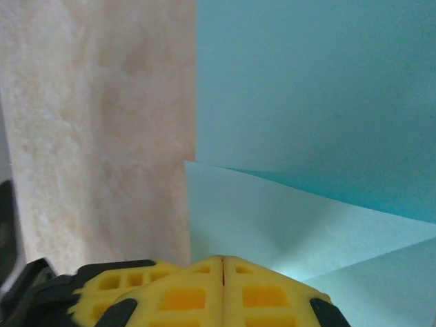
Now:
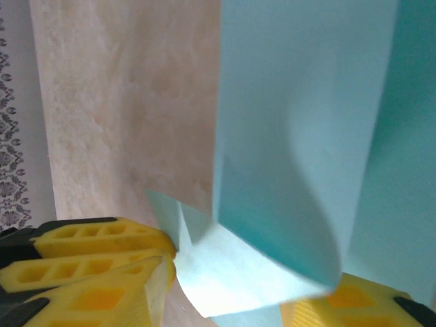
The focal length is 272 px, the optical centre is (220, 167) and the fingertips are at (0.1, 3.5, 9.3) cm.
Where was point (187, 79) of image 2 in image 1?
[162, 54]
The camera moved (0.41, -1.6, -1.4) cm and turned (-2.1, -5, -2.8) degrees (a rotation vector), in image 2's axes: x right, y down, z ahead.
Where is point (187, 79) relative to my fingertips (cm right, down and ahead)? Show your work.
In image 1: (162, 54)
Lens distortion: small
With the camera's turn undone = (162, 54) rotated by (2.1, 5, 2.8) degrees = (191, 42)
Shift in y = 42 - 79 = -37 px
Pixels from centre = 42 - 167 = -125 px
Depth = (focal length * move down - pixels from centre * move ahead) / shift = (272 * (-1.6) - (-125) * (-1.4)) / (-37) = (-435.2 - 175) / (-37) = -610.2 / (-37) = 16.5 cm
Right of the camera = (x - centre x) * depth / focal length = (187 - 220) * 16.5 / 272 = -2.0 cm
Down from the camera = (y - centre y) * depth / focal length = (79 - 167) * 16.5 / 272 = -5.3 cm
Offset = (right, down, depth) - fingertips = (-2.0, -5.3, 16.5) - (0.1, 3.5, 9.3) = (-2.1, -8.8, 7.2) cm
Between the fingers? no
